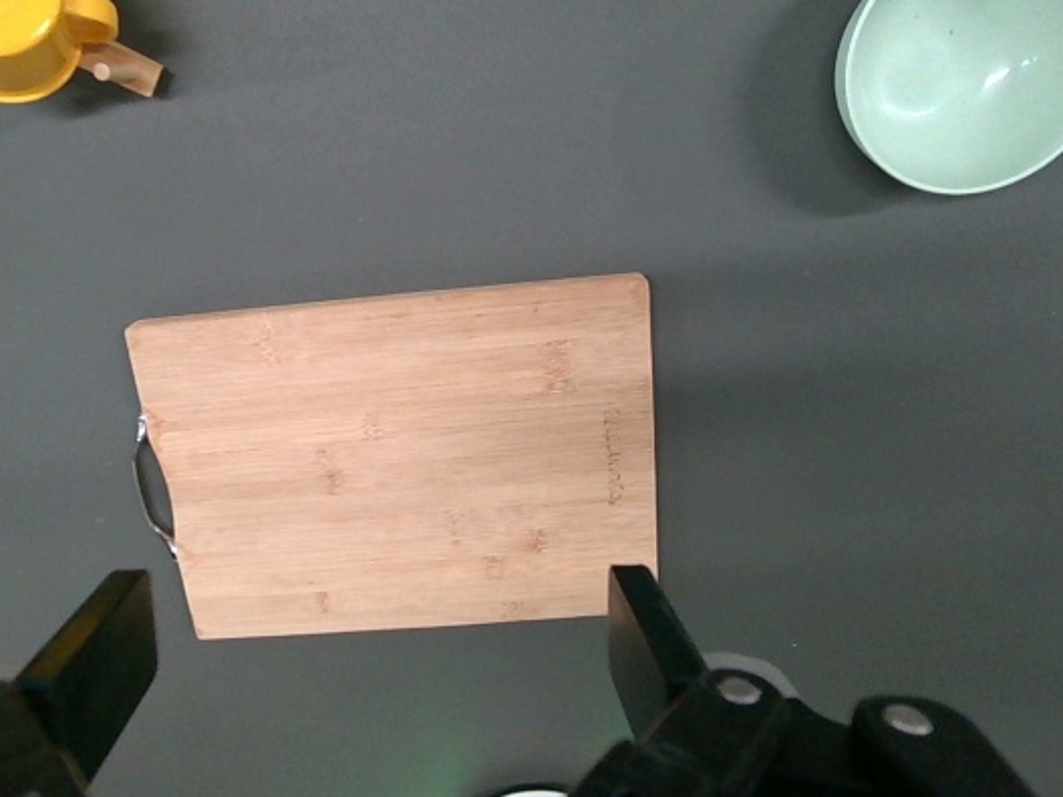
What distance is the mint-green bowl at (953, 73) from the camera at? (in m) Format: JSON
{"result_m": 0.441}
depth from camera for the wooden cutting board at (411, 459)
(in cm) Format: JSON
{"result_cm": 51.5}
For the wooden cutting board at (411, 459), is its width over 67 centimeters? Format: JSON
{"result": false}
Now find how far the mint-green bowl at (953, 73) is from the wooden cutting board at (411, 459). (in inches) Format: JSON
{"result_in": 15.6}
